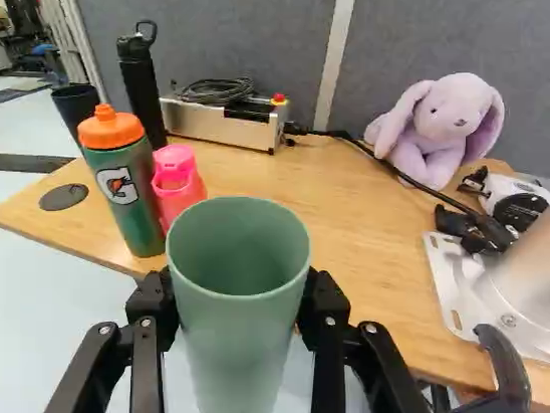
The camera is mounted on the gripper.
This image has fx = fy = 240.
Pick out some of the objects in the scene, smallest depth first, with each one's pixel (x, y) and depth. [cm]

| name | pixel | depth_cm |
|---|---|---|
| green bottle orange lid | [107, 129] | 24.4 |
| pink water bottle | [177, 184] | 27.2 |
| purple stuffed bunny | [435, 128] | 42.8 |
| black cup | [77, 102] | 44.4 |
| tall black water bottle | [136, 65] | 49.3 |
| metal control box | [255, 123] | 56.9 |

